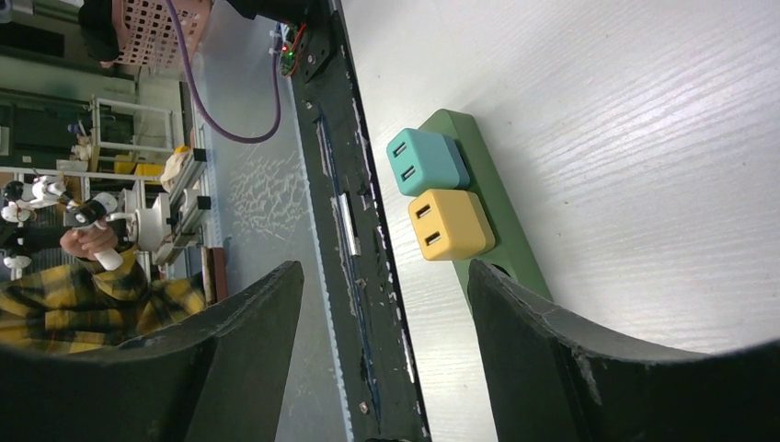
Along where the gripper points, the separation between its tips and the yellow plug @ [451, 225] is 6.3 cm.
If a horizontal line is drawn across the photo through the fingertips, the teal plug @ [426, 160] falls above it.
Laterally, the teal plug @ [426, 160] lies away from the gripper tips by 2.5 cm to the right.
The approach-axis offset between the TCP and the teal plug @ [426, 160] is 10.4 cm.
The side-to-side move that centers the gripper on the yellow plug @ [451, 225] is 3.8 cm to the right.
